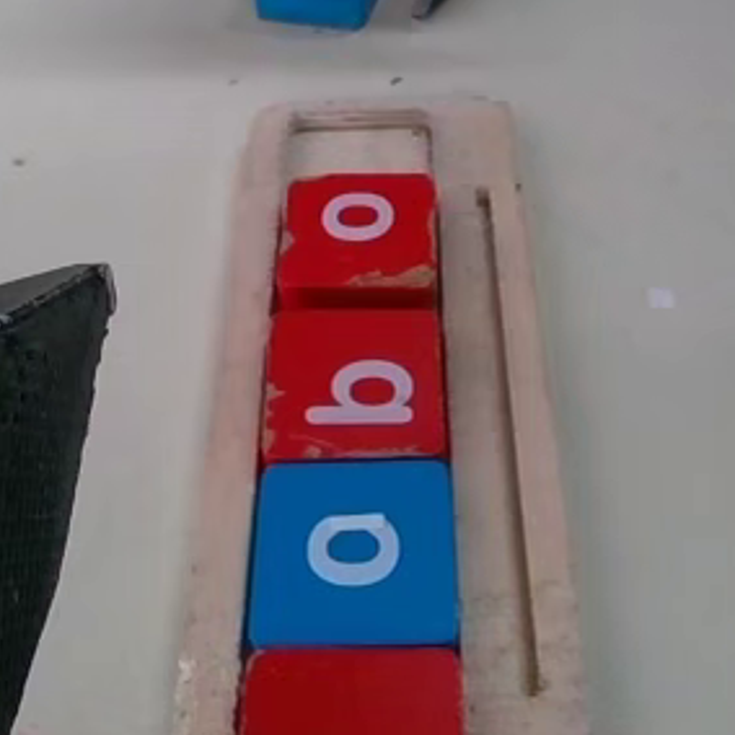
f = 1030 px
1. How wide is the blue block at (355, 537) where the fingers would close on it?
3.1 centimeters
